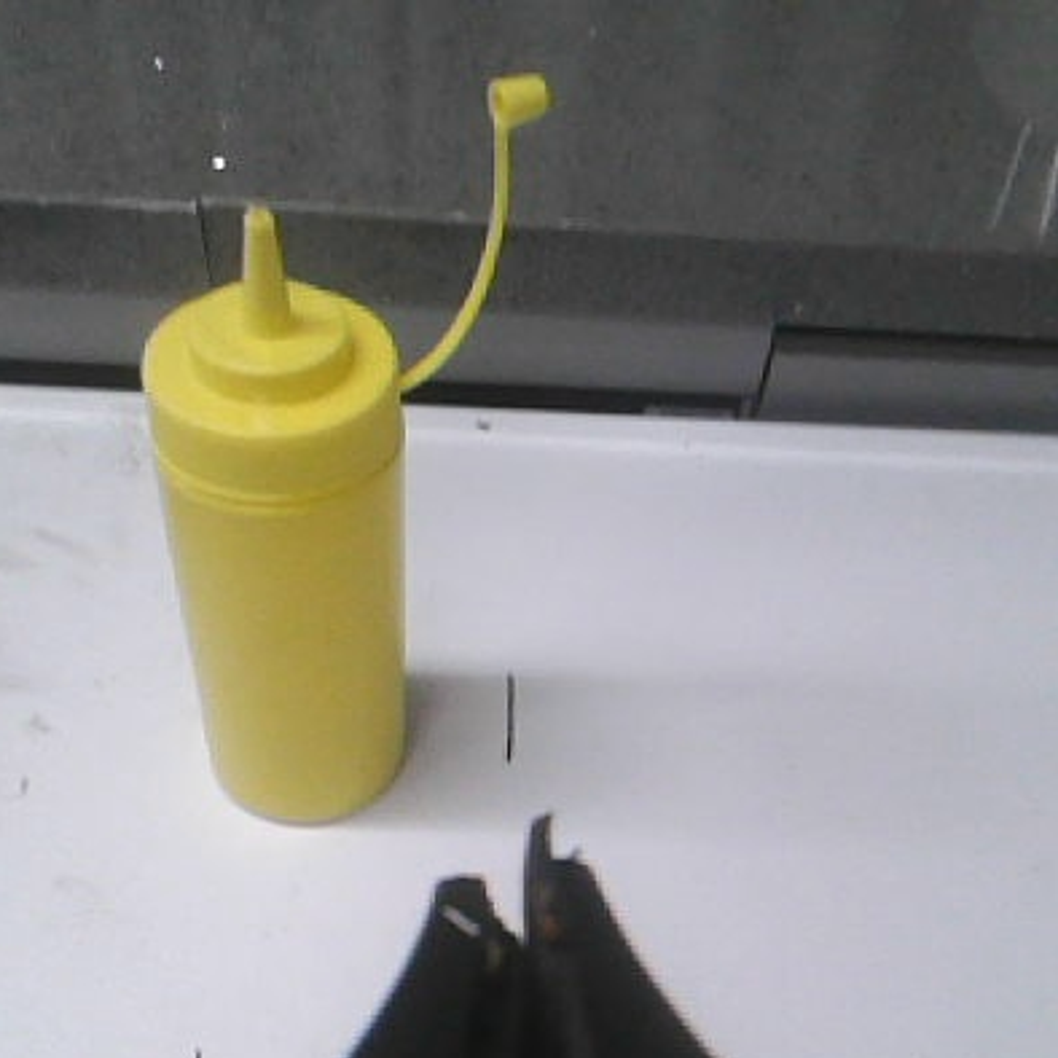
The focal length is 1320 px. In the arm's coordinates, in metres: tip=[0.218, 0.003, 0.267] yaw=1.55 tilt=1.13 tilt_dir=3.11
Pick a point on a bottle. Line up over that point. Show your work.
Bottle: pixel (283, 575)
Where the gripper would land: below the image
Offset right in the image ≈ -0.054 m
Offset up in the image ≈ 0.174 m
Image right, in the arm's axes = (cos(yaw), sin(yaw)) = (cos(1.55), sin(1.55)) = (0.021, 1.000)
Image up, in the arm's axes = (-sin(yaw), cos(yaw)) = (-1.000, 0.021)
Move = offset right * image right + offset up * image up = -0.054 * (0.021, 1.000) + 0.174 * (-1.000, 0.021) = (-0.175, -0.050) m
Target = tip + move = (0.218, 0.003) + (-0.175, -0.050) = (0.043, -0.047) m
Distance to move = sqrt((-0.175)^2 + (-0.050)^2) = 0.182 m
Lined up to begin with (within 0.02 m)? 0.182 >= 0.02, so no
